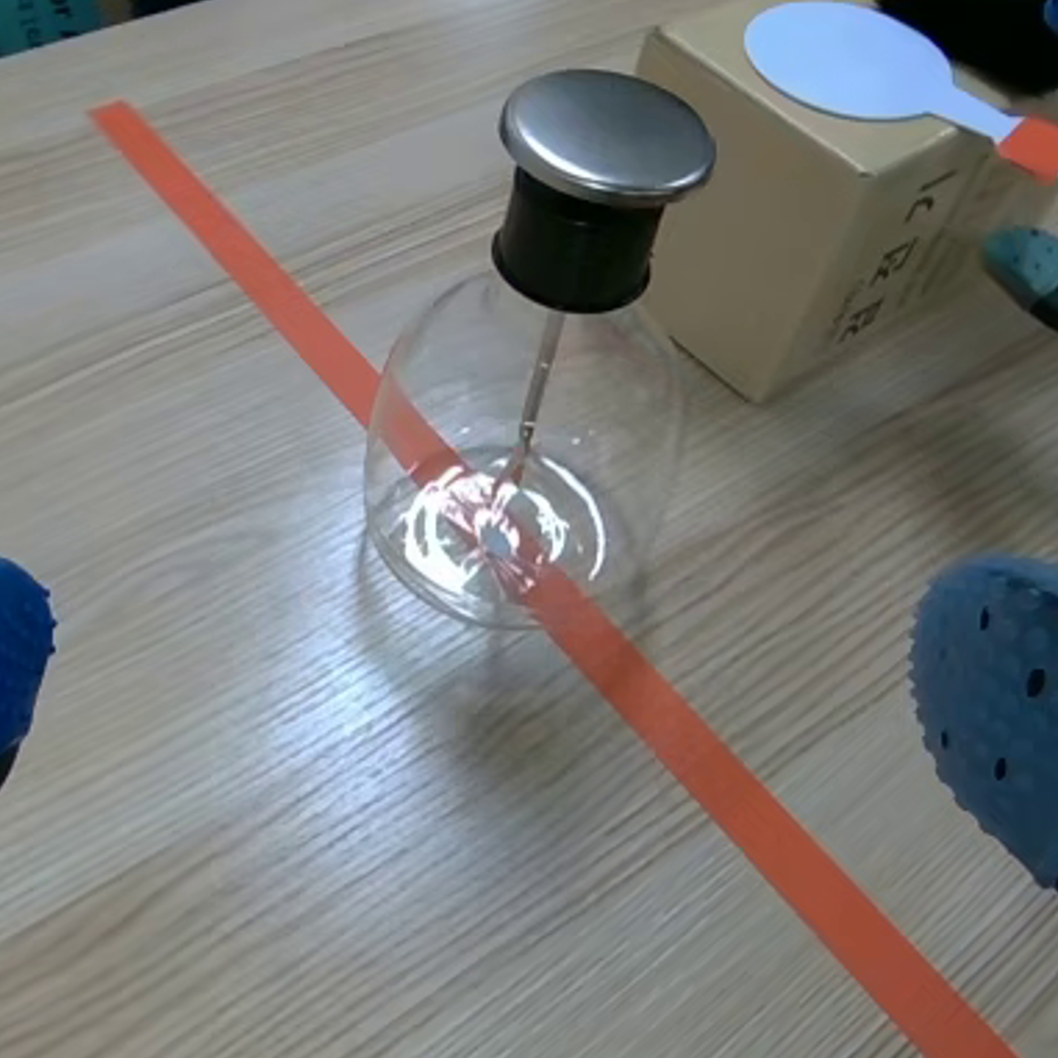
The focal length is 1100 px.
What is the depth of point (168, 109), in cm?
49.5
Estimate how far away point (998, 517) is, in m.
0.39
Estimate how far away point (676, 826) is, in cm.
31.3
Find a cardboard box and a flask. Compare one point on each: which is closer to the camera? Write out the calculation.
Cardboard box: pixel (828, 229), depth ≈ 34.8 cm
Flask: pixel (529, 423), depth ≈ 29.2 cm
Comparison: 29.2 < 34.8
Answer: flask
